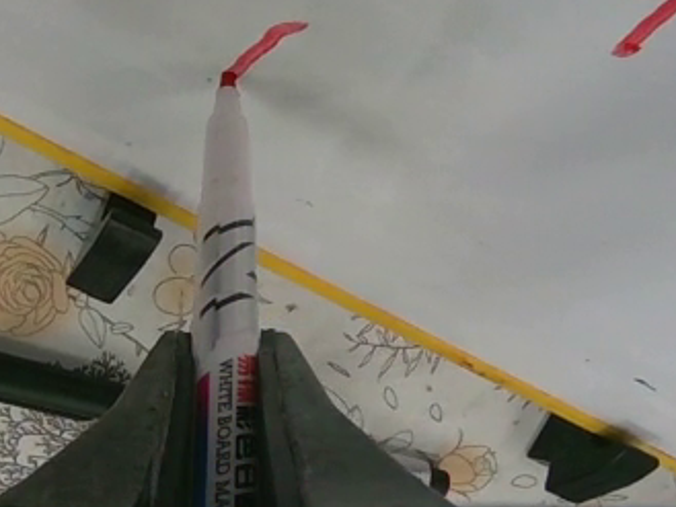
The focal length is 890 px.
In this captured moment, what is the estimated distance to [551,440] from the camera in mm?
275

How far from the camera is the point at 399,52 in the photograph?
6.39 inches

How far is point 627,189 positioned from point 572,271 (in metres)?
0.030

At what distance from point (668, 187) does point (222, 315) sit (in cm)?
9.6

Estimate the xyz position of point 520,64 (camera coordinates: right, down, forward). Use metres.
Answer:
(0.031, -0.033, 0.160)

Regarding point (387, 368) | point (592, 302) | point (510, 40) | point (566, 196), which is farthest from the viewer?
point (387, 368)

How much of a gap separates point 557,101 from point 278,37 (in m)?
0.052

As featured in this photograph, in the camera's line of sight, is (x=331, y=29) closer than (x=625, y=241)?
Yes

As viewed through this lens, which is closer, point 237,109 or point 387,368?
point 237,109

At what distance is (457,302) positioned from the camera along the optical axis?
8.85 inches

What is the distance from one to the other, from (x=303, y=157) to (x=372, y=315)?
63 mm

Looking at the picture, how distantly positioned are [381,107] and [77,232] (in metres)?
0.097

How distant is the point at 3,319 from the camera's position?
22.9cm

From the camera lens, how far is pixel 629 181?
0.588 feet

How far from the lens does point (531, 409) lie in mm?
280

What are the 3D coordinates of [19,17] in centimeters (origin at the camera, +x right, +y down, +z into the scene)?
(-6.3, -4.7, 17.0)

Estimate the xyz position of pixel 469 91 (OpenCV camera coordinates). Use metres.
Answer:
(0.024, -0.030, 0.167)

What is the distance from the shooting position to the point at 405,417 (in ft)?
0.884

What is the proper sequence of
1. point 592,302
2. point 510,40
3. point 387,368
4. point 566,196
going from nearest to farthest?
1. point 510,40
2. point 566,196
3. point 592,302
4. point 387,368

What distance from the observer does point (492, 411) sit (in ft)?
0.907

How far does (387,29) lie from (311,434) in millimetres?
85

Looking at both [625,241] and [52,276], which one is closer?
[625,241]

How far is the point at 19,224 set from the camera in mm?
224
